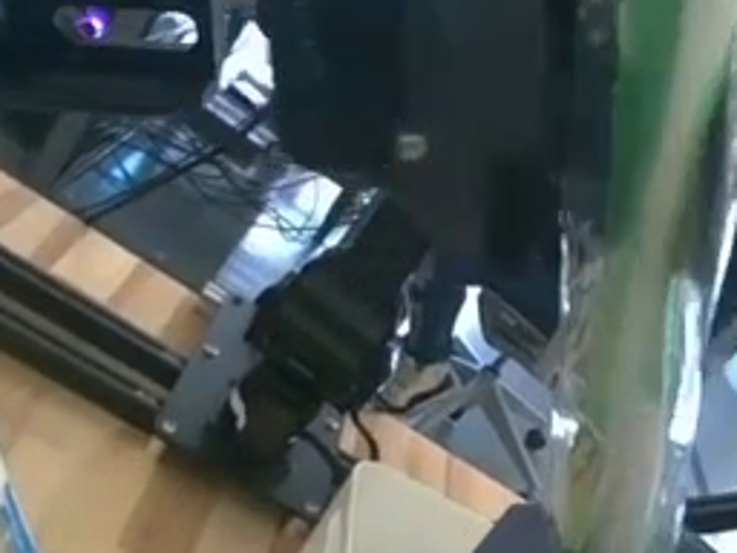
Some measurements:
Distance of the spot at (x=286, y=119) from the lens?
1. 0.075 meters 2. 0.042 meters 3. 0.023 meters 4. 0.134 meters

4

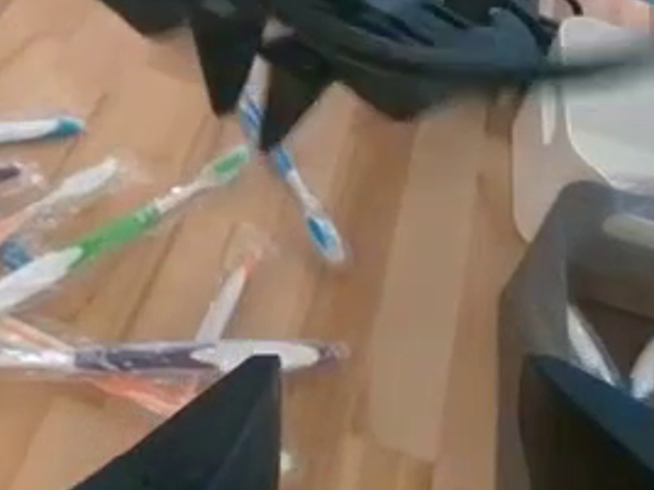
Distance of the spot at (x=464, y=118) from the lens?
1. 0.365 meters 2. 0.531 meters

2

